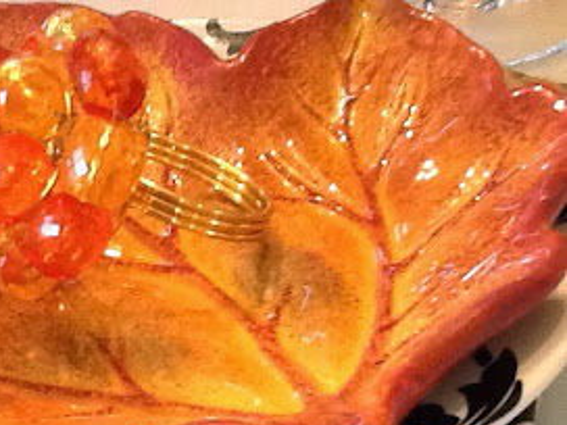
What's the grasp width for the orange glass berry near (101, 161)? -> 0.8 inches
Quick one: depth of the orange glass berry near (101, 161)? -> 16.4 inches
